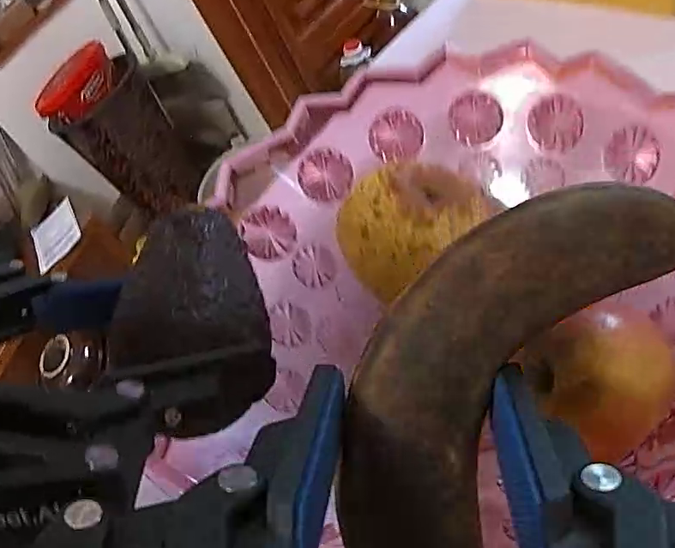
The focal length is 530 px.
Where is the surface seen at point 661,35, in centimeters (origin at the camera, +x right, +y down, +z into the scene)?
(23.0, -17.3, 29.8)

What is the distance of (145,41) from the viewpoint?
1.171 meters

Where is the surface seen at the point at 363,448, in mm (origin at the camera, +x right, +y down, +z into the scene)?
(5, 37, 108)

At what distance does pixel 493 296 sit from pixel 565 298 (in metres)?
0.017

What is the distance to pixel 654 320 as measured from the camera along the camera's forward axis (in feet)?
0.628

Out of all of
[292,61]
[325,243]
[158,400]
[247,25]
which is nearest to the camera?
[158,400]

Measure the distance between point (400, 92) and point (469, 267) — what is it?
18.4cm

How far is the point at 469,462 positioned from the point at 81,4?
1.415m

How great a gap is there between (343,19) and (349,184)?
3.932ft

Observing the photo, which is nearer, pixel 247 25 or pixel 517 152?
pixel 517 152

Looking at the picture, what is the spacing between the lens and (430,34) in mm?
385

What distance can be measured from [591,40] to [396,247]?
244mm

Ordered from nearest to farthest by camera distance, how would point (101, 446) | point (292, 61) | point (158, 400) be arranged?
point (101, 446), point (158, 400), point (292, 61)

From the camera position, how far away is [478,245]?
11.2 centimetres

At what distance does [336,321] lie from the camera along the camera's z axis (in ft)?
0.867

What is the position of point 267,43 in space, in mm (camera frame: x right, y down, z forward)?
(-166, -498, 1066)

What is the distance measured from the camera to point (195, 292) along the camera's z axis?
0.157m

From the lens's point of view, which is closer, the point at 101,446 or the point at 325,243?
the point at 101,446

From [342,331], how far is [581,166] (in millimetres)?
144

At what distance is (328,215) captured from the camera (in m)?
0.276

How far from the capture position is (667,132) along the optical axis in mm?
193

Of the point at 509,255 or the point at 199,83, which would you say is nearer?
the point at 509,255

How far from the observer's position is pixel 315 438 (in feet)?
0.311
